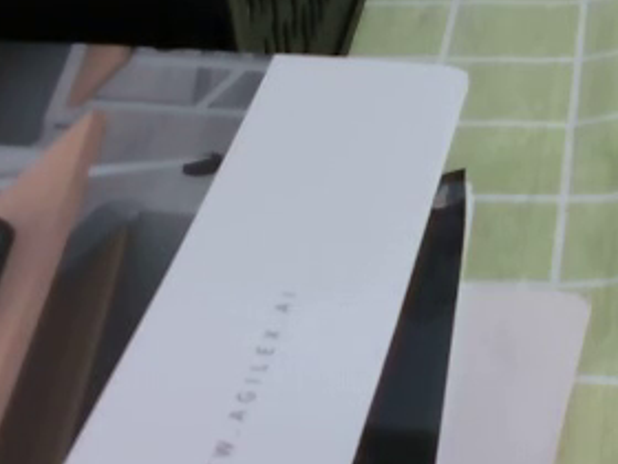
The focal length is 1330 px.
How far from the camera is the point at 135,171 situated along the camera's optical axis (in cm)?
26.5

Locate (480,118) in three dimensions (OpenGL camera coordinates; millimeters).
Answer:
(62, 42, -483)

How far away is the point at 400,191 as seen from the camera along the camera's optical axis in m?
0.248

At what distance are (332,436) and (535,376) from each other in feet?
0.600

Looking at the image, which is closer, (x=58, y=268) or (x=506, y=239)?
(x=58, y=268)

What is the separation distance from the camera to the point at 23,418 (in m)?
0.224

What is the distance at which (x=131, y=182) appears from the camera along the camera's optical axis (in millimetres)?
263

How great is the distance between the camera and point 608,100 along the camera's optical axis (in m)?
0.481

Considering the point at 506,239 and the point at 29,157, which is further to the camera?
the point at 506,239

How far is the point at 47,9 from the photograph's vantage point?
337mm

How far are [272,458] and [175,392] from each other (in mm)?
23

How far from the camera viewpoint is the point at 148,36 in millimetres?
342

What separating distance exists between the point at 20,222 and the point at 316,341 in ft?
0.244

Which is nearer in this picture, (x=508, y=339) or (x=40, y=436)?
(x=40, y=436)

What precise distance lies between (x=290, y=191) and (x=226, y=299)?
3.1 cm

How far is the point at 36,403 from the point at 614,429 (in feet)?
0.627

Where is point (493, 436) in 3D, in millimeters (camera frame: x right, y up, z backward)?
(51, -57, -365)

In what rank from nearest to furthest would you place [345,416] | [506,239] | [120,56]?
[345,416], [120,56], [506,239]

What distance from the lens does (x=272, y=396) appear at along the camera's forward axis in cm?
21.2

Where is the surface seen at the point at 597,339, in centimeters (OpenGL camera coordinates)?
(8.6, -3.2, -39.1)

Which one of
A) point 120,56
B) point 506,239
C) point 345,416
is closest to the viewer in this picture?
point 345,416

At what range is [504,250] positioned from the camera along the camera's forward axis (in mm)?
428
